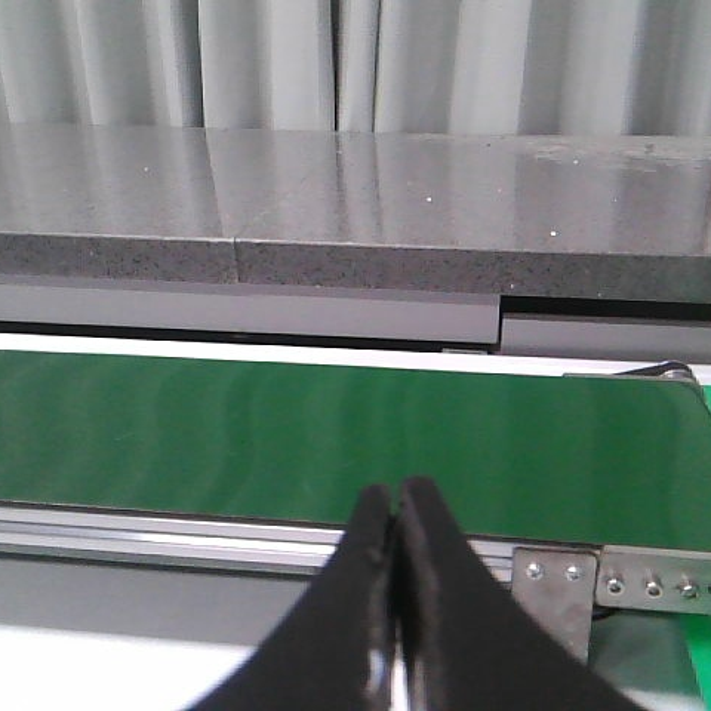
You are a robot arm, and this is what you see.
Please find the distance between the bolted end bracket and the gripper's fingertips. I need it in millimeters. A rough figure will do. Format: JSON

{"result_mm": 205}

